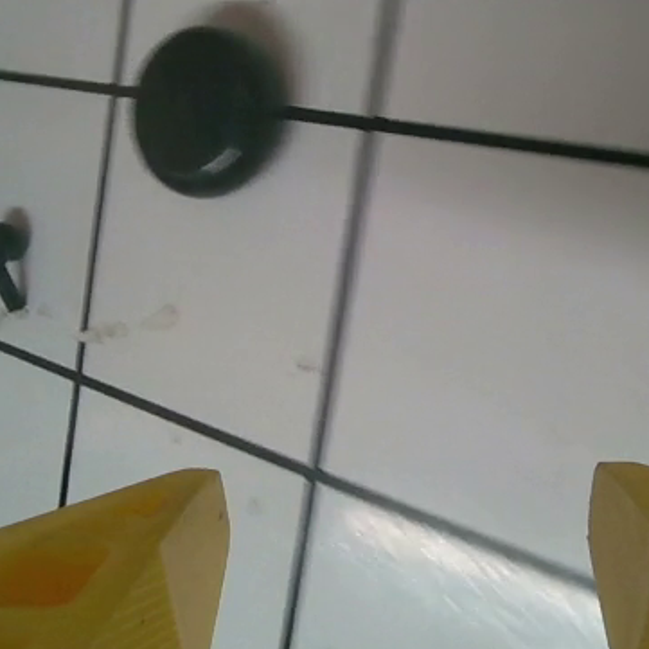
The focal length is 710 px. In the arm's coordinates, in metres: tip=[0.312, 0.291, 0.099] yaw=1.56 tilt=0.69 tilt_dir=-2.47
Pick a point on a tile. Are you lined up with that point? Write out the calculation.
Tile: at (545, 301)
Where the gripper would land if it went straight down: (571, 400)
Gap right in the picture ≈ -0.005 m
Gap up in the picture ≈ 0.024 m
Picture right, in the arm's axes = (cos(yaw), sin(yaw)) = (cos(1.56), sin(1.56)) = (0.011, 1.000)
Picture up, in the arm's axes = (-sin(yaw), cos(yaw)) = (-1.000, 0.011)
Move = gap right × picture right + gap up × picture up = -0.005 × (0.011, 1.000) + 0.024 × (-1.000, 0.011) = (-0.024, -0.005) m
Target = tip + move = (0.312, 0.291) + (-0.024, -0.005) = (0.288, 0.286) m
Length of the move = √((-0.024)² + (-0.005)²) = 0.025 m
Lined up (within 0.02 m)? 0.025 ≥ 0.02, so no
